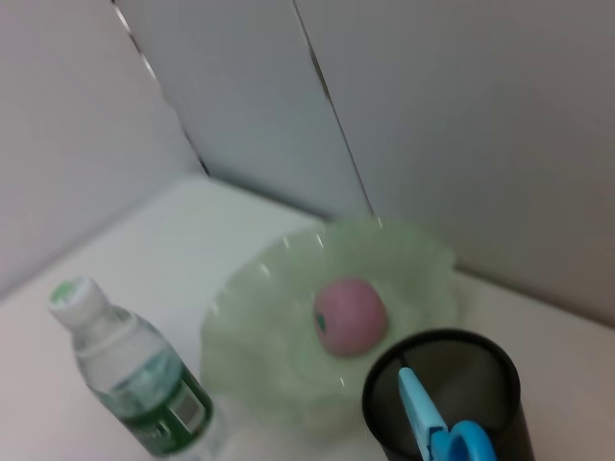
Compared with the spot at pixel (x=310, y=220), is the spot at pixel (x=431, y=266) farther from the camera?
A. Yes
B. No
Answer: B
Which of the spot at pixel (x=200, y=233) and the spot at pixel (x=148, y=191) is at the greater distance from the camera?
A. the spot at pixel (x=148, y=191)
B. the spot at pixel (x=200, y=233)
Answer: A
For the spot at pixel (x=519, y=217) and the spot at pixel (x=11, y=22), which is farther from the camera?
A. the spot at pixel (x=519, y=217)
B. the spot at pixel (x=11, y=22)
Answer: B
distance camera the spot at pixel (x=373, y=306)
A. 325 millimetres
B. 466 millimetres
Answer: B
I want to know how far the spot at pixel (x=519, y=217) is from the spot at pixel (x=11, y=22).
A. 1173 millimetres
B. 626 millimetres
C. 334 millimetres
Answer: B
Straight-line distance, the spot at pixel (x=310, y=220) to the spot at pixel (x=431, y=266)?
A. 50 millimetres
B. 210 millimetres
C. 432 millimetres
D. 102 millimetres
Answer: B
